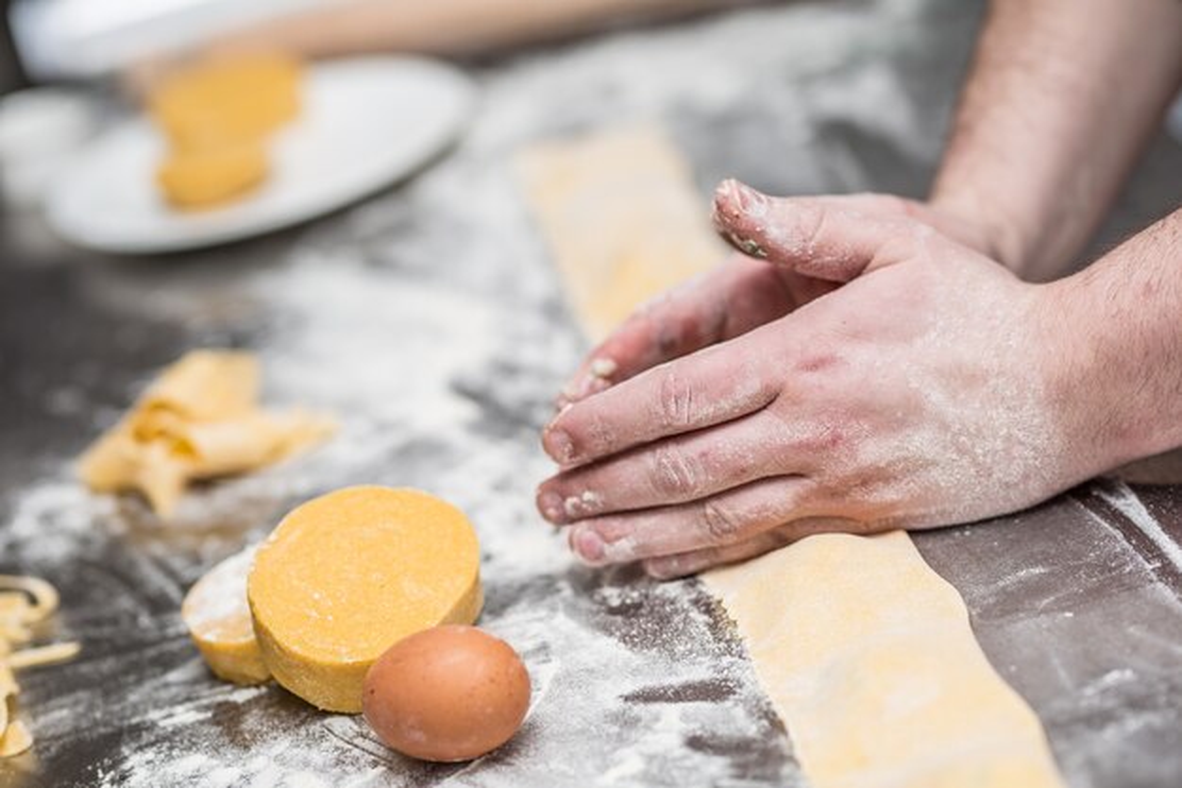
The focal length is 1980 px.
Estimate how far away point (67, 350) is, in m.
1.00
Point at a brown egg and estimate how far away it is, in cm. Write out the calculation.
Position in the image: (446, 694)
Edge pixels: (361, 702), (527, 685)
Size in the image = √((527 - 361)² + (702 - 685)²) = 167 px
Physical size ≈ 5.3 cm
Distance = focal length × physical size / size in the image = 1980 × 5.3 / 167 = 62.8 cm
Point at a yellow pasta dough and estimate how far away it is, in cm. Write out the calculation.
Position in the image: (197, 431)
Edge pixels: (80, 469), (329, 420)
Size in the image = √((329 - 80)² + (469 - 420)²) = 254 px
Physical size ≈ 10.7 cm
Distance = focal length × physical size / size in the image = 1980 × 10.7 / 254 = 83.4 cm
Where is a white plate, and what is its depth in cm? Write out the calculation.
Position in the image: (306, 159)
Edge pixels: (53, 227), (472, 99)
Size in the image = √((472 - 53)² + (227 - 99)²) = 438 px
Physical size ≈ 24.7 cm
Distance = focal length × physical size / size in the image = 1980 × 24.7 / 438 = 111.7 cm
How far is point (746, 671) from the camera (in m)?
0.65
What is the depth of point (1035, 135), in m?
0.80
